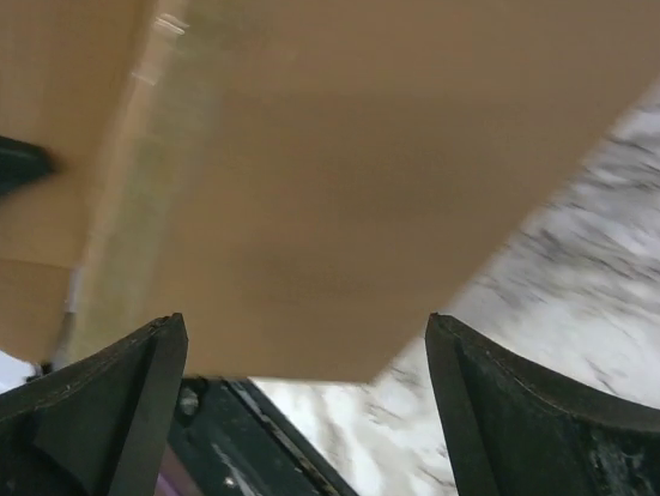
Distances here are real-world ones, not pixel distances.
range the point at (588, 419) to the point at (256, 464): 451mm.
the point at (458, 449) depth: 116mm.
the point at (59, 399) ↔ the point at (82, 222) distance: 164mm.
